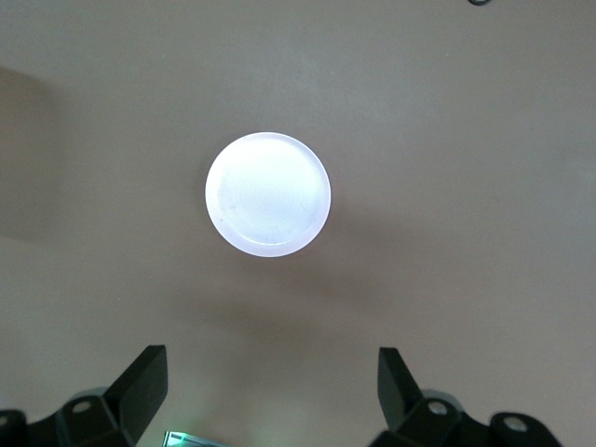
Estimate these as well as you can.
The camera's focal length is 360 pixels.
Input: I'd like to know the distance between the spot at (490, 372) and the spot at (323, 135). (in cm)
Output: 47.6
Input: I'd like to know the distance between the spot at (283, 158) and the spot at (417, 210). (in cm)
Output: 21.4
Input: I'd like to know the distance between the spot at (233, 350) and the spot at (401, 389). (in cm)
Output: 53.8
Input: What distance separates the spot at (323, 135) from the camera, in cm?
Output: 52.1
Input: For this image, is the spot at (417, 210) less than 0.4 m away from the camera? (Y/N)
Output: N
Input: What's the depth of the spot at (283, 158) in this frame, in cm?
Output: 52.5
